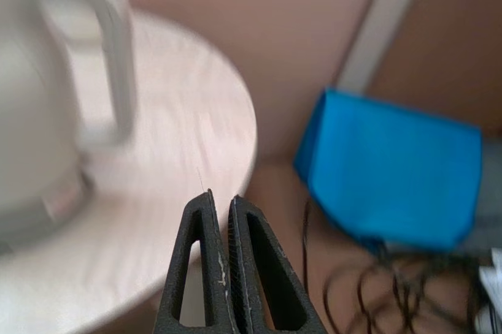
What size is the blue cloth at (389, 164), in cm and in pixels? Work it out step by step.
Physical size ≈ 24.3 cm
Edge pixels: (371, 240), (404, 108)
Apparent size = √((404 − 371)² + (240 − 108)²) = 136 px
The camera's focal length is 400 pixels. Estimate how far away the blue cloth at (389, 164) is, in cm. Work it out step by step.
Distance from the camera = focal length × physical size ÷ apparent size = 400 × 24.3 ÷ 136 = 71.5 cm
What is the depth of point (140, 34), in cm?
56.1
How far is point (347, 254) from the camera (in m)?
0.682
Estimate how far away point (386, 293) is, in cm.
63.3
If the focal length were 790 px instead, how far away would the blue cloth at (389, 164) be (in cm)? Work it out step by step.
Distance from the camera = focal length × physical size ÷ apparent size = 790 × 24.3 ÷ 136 = 141.2 cm
